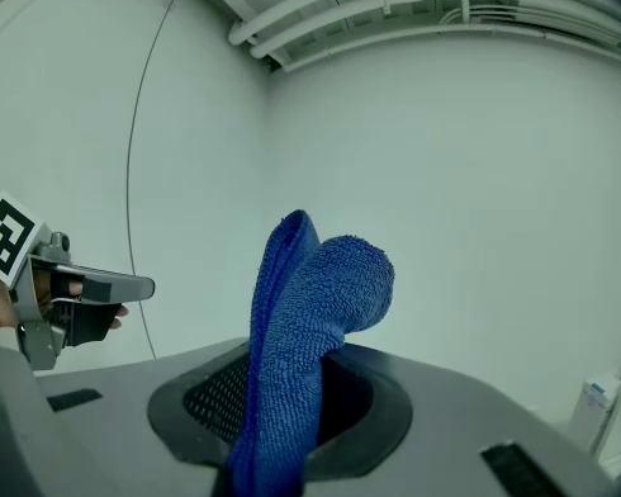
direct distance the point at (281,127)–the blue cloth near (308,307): 142.1 centimetres.
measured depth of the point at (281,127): 119.0 centimetres.
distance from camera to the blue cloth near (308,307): 7.9 centimetres.
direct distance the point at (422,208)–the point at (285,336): 95.3 centimetres.
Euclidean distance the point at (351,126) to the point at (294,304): 119.4 centimetres.
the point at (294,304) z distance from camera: 8.0 centimetres.
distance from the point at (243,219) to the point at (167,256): 48.5 centimetres.
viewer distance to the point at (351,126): 99.5 centimetres.
